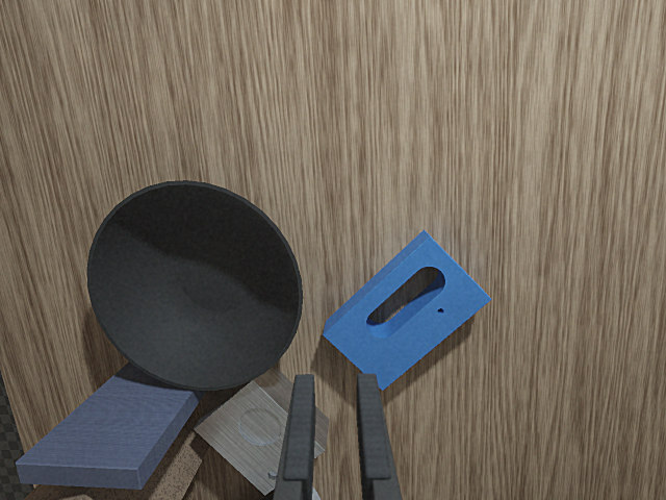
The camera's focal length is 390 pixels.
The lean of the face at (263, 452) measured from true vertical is 90 deg.
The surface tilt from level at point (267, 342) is 57 deg.
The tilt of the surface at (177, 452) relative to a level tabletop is 90 deg.
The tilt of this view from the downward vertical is 14 deg.
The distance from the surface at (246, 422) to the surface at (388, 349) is 14 centimeters.
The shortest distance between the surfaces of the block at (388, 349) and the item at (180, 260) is 3 centimeters.
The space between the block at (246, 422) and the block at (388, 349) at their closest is 7 centimeters.
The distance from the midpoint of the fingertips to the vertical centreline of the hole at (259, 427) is 16 centimeters.
